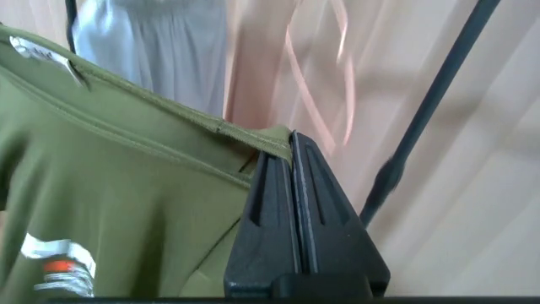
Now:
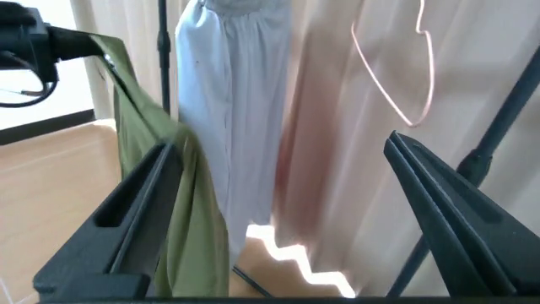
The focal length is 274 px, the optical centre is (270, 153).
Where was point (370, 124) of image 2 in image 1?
[304, 122]
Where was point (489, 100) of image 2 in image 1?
[405, 101]
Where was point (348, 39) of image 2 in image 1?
[281, 39]
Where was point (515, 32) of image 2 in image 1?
[423, 43]
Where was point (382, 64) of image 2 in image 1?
[312, 64]
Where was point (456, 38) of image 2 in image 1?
[377, 44]
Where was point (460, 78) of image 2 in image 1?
[381, 81]
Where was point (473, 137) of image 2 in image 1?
[392, 134]
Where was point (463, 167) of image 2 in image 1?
[383, 171]
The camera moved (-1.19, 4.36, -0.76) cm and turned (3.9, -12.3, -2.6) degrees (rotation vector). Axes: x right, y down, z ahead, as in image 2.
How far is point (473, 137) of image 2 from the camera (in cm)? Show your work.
In image 1: (392, 134)
Lens distortion: small
With the camera's turn undone = (392, 134) rotated by (-3.9, 12.3, 2.6) degrees = (471, 159)
Parallax in y = 159 − 137 = 22 px
Pixels from centre = 159 − 153 = 6 px
Depth = (focal length × move down − pixels from centre × move ahead) / parallax = (274 × 4.36 − 6 × (-0.76)) / 22 = (1194.64 − (-4.56)) / 22 = 1199.2 / 22 = 54.5 cm
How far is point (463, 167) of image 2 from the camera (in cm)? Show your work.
In image 1: (383, 171)
Lens distortion: small
With the camera's turn undone = (383, 171) rotated by (-3.9, 12.3, 2.6) degrees = (460, 201)
Parallax in y = 201 − 167 = 34 px
Pixels from centre = 201 − 153 = 48 px
Depth = (focal length × move down − pixels from centre × move ahead) / parallax = (274 × 4.36 − 48 × (-0.76)) / 34 = (1194.64 − (-36.48)) / 34 = 1231.12 / 34 = 36.2 cm
